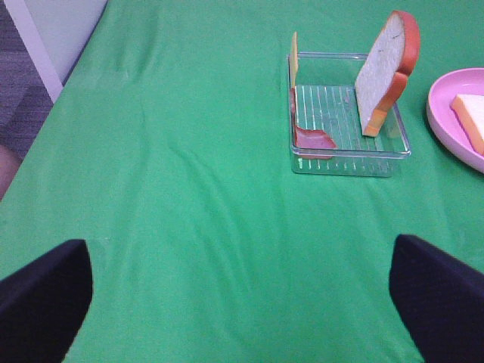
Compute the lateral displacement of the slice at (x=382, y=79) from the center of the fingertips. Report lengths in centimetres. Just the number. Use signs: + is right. 17.9
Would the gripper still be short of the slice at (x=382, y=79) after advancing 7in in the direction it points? Yes
